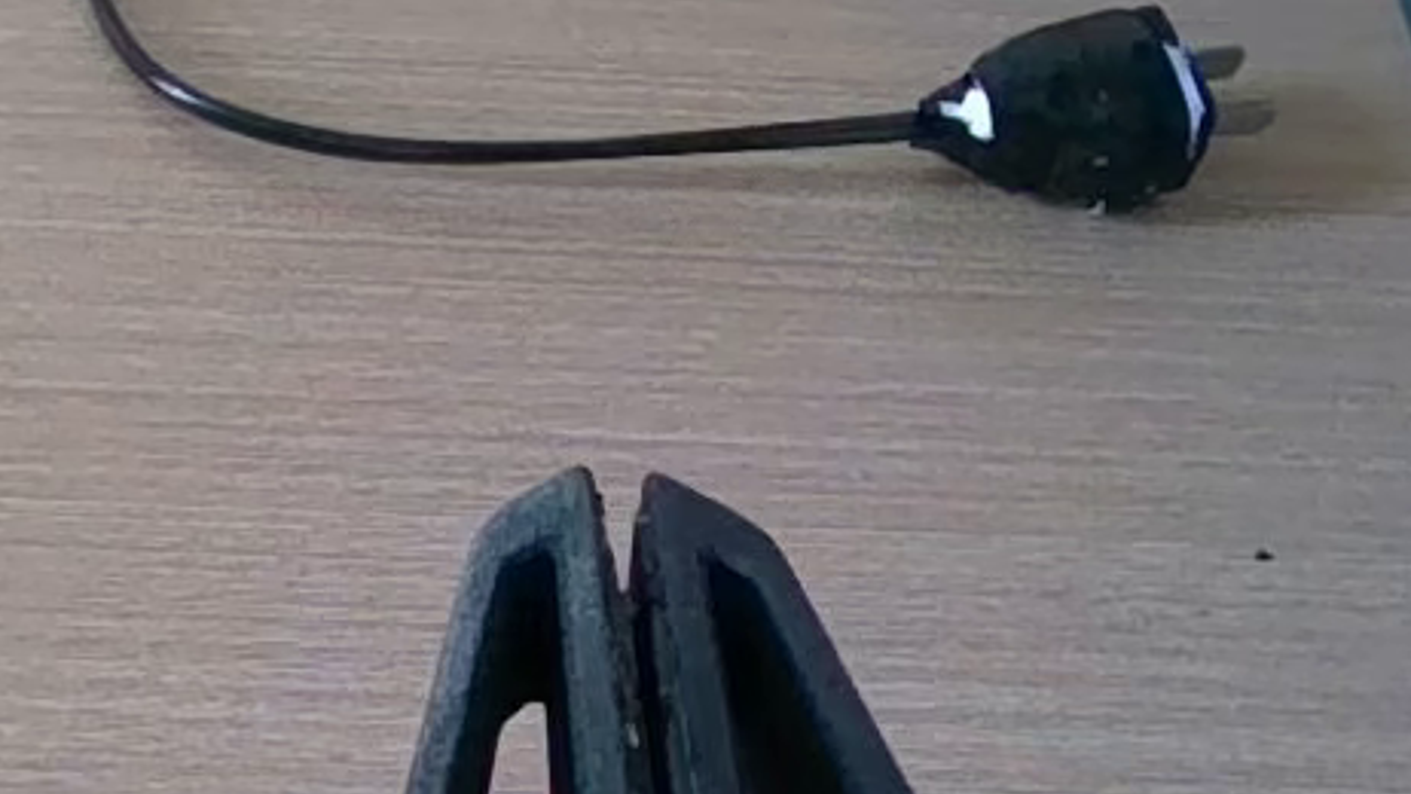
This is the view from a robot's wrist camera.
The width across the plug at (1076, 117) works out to 3.4 centimetres.
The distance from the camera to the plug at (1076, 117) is 33.2 centimetres.
